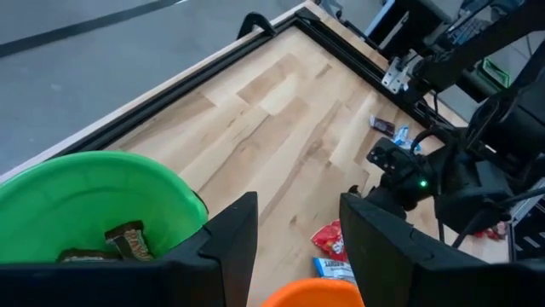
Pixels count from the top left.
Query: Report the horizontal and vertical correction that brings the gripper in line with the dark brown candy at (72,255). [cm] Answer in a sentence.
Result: Shift it 21.9 centimetres left and 13.7 centimetres down.
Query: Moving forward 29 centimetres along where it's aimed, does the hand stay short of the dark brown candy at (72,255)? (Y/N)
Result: N.
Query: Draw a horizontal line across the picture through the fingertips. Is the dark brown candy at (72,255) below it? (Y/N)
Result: Y.
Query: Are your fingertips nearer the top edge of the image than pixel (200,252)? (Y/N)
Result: Y.
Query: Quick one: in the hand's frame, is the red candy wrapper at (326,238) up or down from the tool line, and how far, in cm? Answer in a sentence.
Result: Nudge it 21.4 centimetres down.
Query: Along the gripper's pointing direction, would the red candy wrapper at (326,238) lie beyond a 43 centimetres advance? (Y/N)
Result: N.
